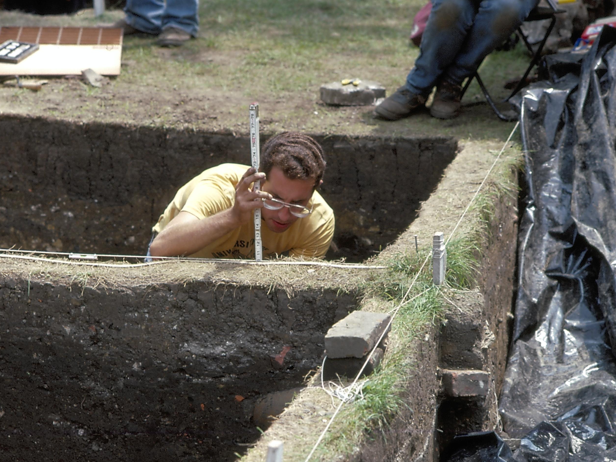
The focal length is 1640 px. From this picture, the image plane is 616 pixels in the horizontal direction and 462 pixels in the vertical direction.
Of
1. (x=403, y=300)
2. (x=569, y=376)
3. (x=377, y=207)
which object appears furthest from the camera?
(x=377, y=207)

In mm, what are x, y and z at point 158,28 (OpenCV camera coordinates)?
(-1308, -1764, 14294)

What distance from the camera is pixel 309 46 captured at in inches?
557

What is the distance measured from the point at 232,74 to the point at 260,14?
11.9 ft

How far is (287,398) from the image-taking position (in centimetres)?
666

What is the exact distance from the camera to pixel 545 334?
8.15m

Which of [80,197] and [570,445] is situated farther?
[80,197]

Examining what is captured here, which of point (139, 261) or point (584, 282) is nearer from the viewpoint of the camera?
point (584, 282)

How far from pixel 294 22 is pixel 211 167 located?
517 cm

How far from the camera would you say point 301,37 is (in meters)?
14.7

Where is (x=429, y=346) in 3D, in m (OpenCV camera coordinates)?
(0.46, 0.43, 6.17)

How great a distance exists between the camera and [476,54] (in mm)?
10459

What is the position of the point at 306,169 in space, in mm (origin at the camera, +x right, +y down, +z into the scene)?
(-8, -266, 7083)

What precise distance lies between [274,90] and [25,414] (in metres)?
5.09

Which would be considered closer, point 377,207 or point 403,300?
point 403,300

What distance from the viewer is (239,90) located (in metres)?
12.0

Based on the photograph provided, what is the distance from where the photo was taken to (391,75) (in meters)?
12.7

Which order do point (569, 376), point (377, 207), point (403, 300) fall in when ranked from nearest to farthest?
point (403, 300) < point (569, 376) < point (377, 207)

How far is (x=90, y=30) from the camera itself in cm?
1371

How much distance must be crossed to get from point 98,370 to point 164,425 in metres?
0.39

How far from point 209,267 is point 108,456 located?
1120 millimetres

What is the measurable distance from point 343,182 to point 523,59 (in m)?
3.41

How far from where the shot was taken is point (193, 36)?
14.3 meters
